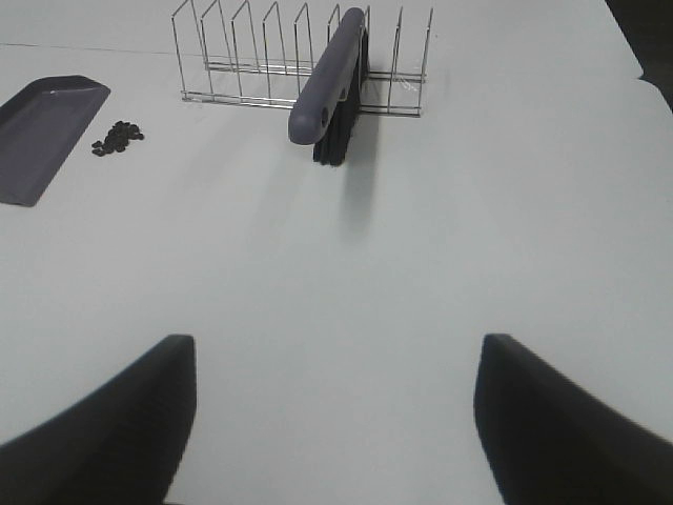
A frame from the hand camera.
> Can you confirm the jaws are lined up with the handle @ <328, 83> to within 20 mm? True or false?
false
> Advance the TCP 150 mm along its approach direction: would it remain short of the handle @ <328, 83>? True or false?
true
